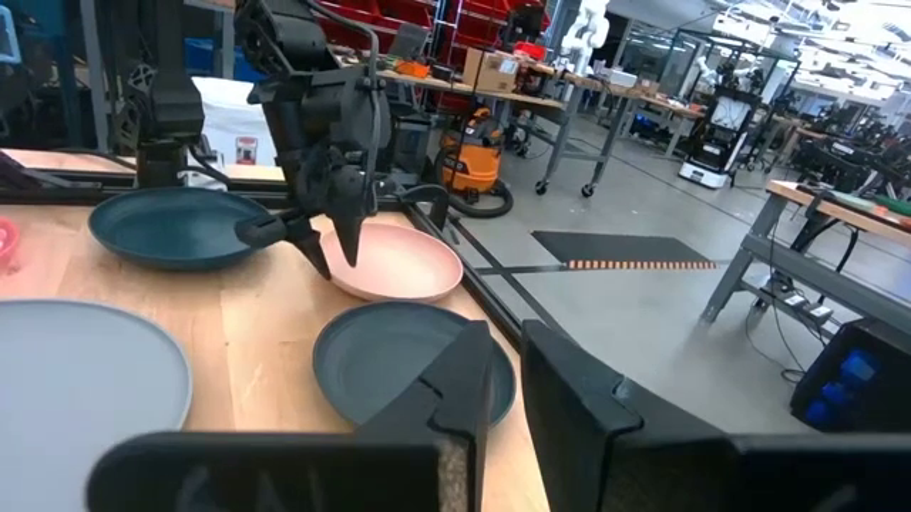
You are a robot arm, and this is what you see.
From the wrist cam's viewpoint, getting the tool on the grey plate located at (96, 381) means going down.
Ignoring sideways offset, the grey plate located at (96, 381) is ahead of the fingertips along the gripper's axis by 8 inches.
The lateral correction needed for the grey plate located at (96, 381) is to the left.
